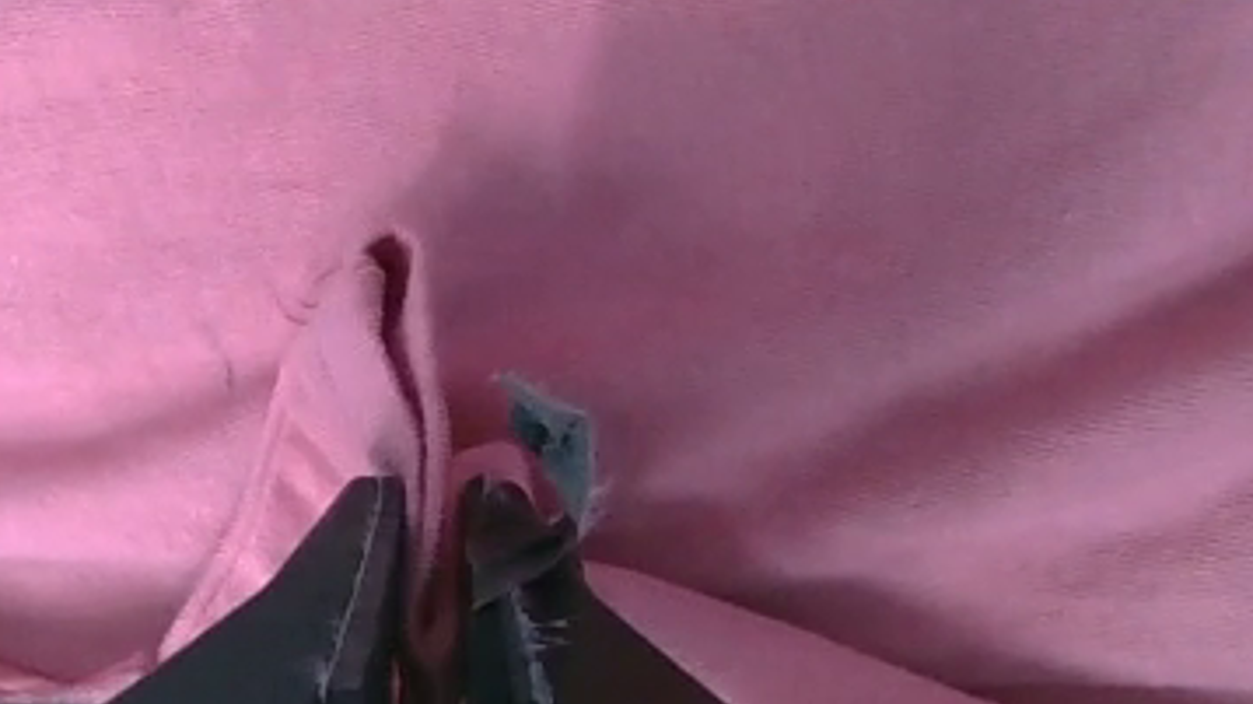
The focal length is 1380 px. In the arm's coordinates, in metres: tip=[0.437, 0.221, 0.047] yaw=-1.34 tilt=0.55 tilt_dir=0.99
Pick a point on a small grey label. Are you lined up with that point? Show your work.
Small grey label: at (547, 436)
Going straight down, the gripper lands at: (492, 423)
Error right in the image ~ 0.008 m
Error up in the image ~ 0.001 m
Image right, in the arm's axes = (cos(yaw), sin(yaw)) = (cos(-1.34), sin(-1.34)) = (0.229, -0.973)
Image up, in the arm's axes = (-sin(yaw), cos(yaw)) = (0.973, 0.229)
Move = error right * image right + error up * image up = 0.008 * (0.229, -0.973) + 0.001 * (0.973, 0.229) = (0.003, -0.008) m
New position = tip + move = (0.437, 0.221) + (0.003, -0.008) = (0.440, 0.213) m
Length of the move = sqrt(0.003**2 + (-0.008)**2) = 0.009 m
Lined up (within 0.02 m)? 0.009 < 0.02, so yes
